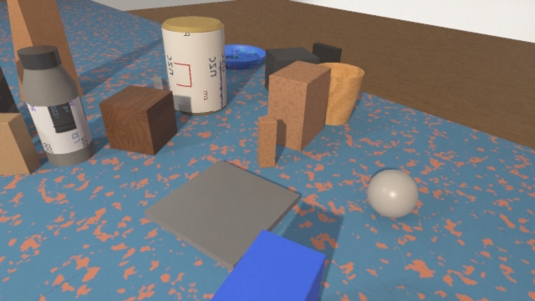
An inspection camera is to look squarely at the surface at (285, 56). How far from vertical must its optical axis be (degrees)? 1
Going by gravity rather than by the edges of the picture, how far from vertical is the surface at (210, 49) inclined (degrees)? 0
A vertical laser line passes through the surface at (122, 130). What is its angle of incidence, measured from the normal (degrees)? 90
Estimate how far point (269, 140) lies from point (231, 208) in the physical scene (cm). 8
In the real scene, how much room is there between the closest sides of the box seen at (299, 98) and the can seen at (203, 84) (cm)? 9
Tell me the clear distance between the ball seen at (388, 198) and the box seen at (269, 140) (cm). 9
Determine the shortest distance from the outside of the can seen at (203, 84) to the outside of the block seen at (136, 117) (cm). 4
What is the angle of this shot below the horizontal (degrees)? 32
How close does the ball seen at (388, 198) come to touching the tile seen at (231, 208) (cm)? 6
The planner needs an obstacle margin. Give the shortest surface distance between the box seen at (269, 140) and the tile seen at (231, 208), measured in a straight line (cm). 2
